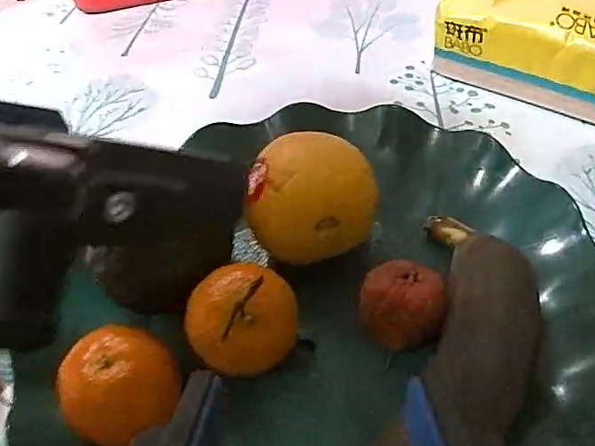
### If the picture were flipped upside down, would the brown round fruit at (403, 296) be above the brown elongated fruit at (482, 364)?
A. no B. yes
A

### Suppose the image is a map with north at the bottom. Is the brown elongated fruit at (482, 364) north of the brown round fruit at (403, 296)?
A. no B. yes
B

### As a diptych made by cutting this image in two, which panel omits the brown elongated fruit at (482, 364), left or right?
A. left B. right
A

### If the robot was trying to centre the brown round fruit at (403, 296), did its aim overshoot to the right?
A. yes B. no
B

